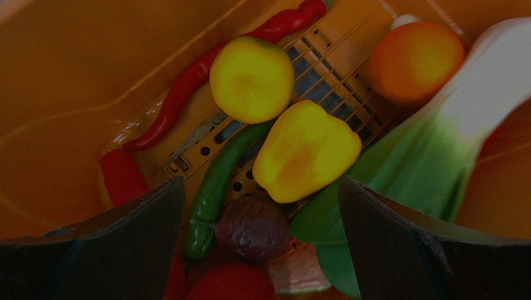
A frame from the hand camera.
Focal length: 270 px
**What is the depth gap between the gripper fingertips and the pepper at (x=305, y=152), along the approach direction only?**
51 mm.

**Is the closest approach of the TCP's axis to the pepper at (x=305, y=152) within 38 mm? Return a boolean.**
False

